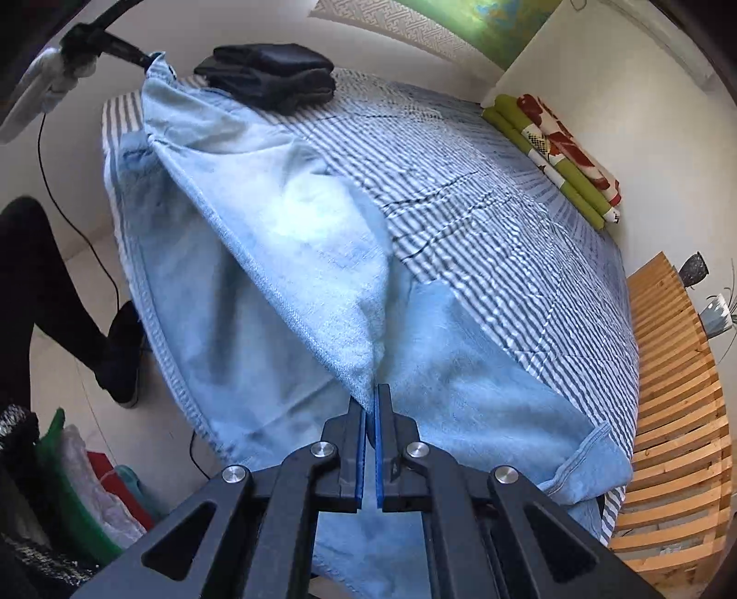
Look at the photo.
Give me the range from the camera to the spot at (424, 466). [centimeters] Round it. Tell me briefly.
The range from the camera to the spot at (424, 466) is 7 centimeters.
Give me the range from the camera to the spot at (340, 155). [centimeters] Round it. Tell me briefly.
The range from the camera to the spot at (340, 155) is 40 centimeters.
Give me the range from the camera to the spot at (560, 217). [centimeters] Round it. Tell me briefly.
The range from the camera to the spot at (560, 217) is 78 centimeters.
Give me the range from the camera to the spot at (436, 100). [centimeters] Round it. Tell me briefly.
The range from the camera to the spot at (436, 100) is 94 centimeters.
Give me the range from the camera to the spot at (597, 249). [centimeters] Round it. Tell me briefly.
The range from the camera to the spot at (597, 249) is 86 centimeters.
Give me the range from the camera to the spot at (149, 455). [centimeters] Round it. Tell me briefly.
The range from the camera to the spot at (149, 455) is 45 centimeters.
